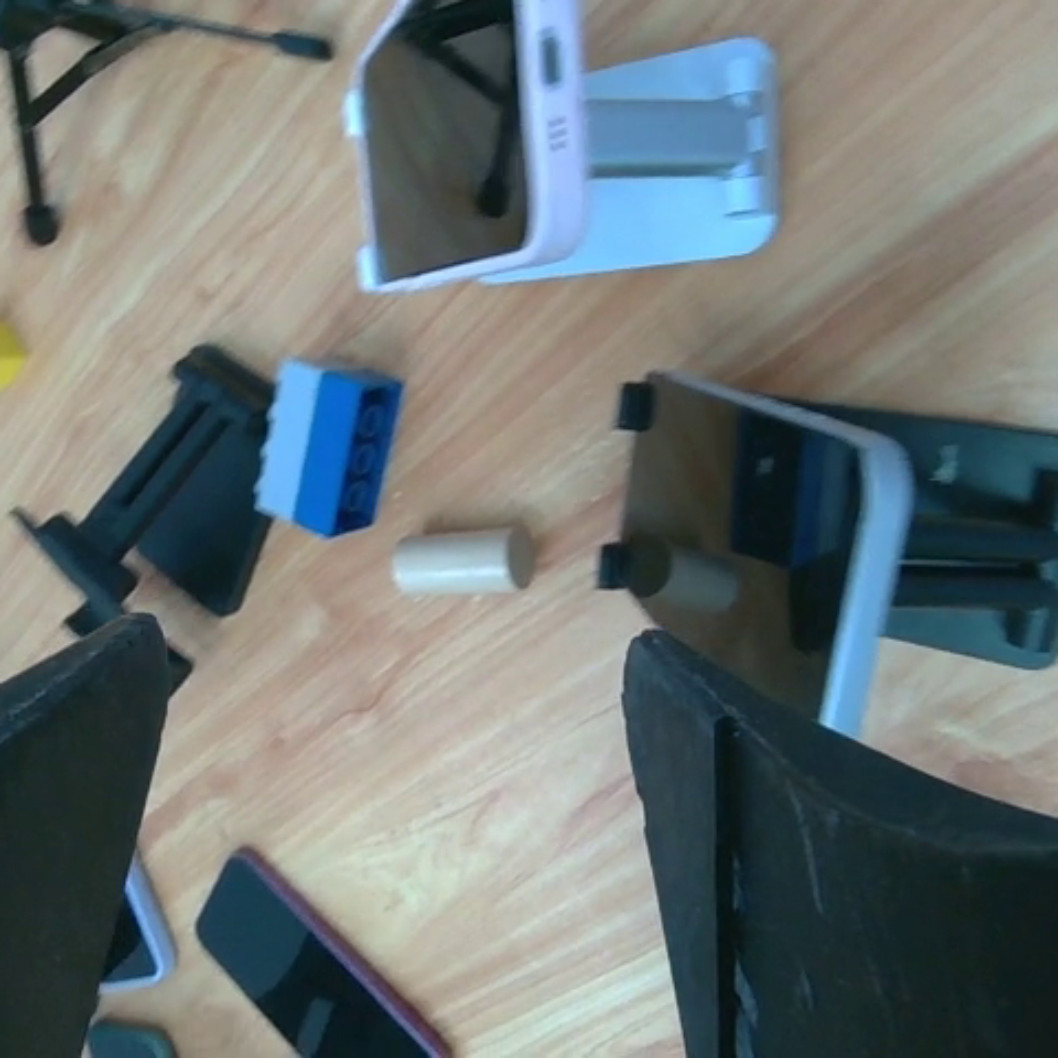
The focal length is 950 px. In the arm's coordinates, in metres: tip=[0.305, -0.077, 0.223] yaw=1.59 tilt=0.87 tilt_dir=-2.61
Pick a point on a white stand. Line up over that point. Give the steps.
White stand: at (682, 109)
Spot straight below the gripper: (662, 520)
Error right in the picture ≈ -0.004 m
Error up in the picture ≈ 0.118 m
Picture right, in the arm's axes = (cos(yaw), sin(yaw)) = (cos(1.59), sin(1.59)) = (-0.019, 1.000)
Picture up, in the arm's axes = (-sin(yaw), cos(yaw)) = (-1.000, -0.019)
Move = error right × picture right + error up × picture up = -0.004 × (-0.019, 1.000) + 0.118 × (-1.000, -0.019) = (-0.118, -0.006) m
Target = tip + move = (0.305, -0.077) + (-0.118, -0.006) = (0.187, -0.083) m
Length of the move = √((-0.118)² + (-0.006)²) = 0.118 m
Lined up already (within 0.02 m)? 0.118 ≥ 0.02, so no
